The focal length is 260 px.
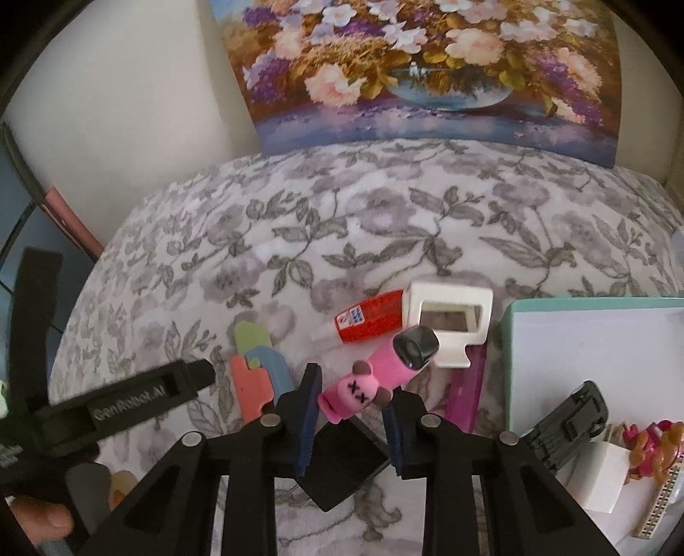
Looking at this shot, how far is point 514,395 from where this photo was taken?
13.5cm

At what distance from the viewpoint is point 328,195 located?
0.28 meters

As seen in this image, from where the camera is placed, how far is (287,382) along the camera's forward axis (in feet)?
0.56

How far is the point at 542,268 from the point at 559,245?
1.58 inches

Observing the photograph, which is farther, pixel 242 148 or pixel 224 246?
pixel 242 148

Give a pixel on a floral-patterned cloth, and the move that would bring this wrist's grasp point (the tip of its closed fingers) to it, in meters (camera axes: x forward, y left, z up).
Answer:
(385, 223), offset (0.107, -0.035, 0.109)

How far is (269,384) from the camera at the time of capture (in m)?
0.17

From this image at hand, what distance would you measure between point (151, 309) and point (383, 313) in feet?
0.95

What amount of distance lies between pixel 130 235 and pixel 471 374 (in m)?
0.67

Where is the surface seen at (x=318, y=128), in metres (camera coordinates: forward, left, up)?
(0.337, 0.044, 0.263)

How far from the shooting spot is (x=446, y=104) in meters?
0.26

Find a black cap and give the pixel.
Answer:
(416, 346)

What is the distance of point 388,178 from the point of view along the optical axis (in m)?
0.27

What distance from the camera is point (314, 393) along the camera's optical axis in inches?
3.92

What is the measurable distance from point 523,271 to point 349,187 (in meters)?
0.20

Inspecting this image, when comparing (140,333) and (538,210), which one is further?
(140,333)

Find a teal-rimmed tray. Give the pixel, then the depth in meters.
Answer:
(511, 364), 0.122 meters

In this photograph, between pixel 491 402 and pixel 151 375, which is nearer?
pixel 151 375

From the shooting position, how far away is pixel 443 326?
173 millimetres

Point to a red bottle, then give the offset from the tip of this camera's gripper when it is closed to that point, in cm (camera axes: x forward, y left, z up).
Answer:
(372, 321), offset (4.2, -1.6, 2.3)

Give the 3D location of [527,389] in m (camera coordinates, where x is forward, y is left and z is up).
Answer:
(0.133, -0.116, -0.057)

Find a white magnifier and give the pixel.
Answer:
(449, 321)
